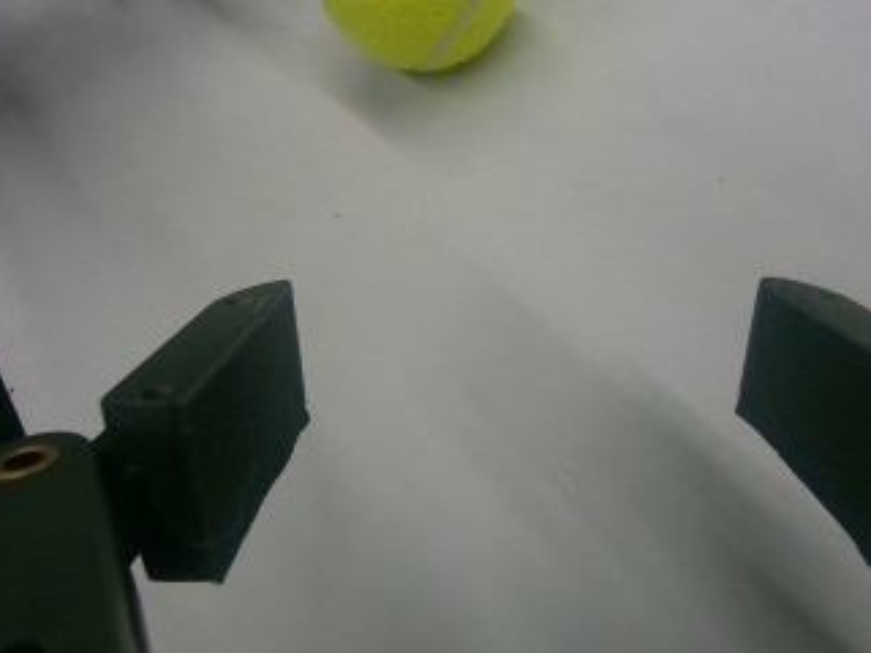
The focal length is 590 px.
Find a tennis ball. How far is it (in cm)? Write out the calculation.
Position in the image: (423, 34)
Opposite edges: (344, 35), (496, 35)
Apparent size = 496 - 344 = 152 px
Physical size ~ 4.5 cm
Depth = focal length * physical size / apparent size = 590 * 4.5 / 152 = 17.5 cm
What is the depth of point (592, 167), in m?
0.17
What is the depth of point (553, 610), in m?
0.12
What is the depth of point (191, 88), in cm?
24.1
